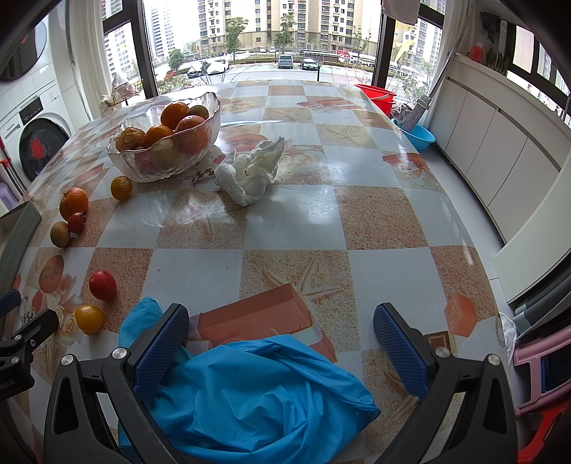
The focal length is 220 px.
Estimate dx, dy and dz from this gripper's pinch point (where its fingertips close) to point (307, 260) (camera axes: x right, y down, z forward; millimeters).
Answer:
(16, -27, 3)

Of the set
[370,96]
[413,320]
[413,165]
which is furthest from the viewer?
[370,96]

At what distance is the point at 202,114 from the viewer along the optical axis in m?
0.193

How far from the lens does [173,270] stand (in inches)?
5.04

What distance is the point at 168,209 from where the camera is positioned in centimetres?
15.9

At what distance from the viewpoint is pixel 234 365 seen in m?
0.077

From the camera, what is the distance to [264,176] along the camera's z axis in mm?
154

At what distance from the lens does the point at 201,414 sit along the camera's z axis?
0.199ft

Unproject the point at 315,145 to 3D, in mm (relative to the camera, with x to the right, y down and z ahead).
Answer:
(37, -101, 208)

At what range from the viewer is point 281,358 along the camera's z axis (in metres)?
0.086

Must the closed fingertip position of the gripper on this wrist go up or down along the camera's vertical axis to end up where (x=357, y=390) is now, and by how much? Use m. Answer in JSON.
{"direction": "down", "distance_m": 0.023}

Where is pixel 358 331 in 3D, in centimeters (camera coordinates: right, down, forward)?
(4.3, 4.7, 10.6)

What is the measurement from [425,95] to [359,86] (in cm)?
55.3

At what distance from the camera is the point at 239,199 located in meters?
0.145

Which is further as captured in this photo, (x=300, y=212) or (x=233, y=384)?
(x=300, y=212)

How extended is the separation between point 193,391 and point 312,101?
37.7 cm

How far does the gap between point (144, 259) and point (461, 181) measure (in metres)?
1.705

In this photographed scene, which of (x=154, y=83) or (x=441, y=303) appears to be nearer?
(x=441, y=303)

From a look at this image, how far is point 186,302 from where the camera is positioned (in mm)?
116

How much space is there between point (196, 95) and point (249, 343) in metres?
0.455

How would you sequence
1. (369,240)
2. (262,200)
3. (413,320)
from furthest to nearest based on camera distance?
(262,200) → (369,240) → (413,320)

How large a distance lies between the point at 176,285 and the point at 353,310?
0.104 m

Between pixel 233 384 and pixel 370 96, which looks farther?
pixel 370 96

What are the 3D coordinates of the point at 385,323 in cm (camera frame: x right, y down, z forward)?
(5.2, 3.9, 9.3)

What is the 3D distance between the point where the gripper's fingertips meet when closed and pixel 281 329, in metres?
0.022

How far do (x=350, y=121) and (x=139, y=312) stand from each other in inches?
11.94

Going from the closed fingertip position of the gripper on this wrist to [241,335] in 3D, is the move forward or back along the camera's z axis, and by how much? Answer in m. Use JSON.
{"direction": "back", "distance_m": 0.023}
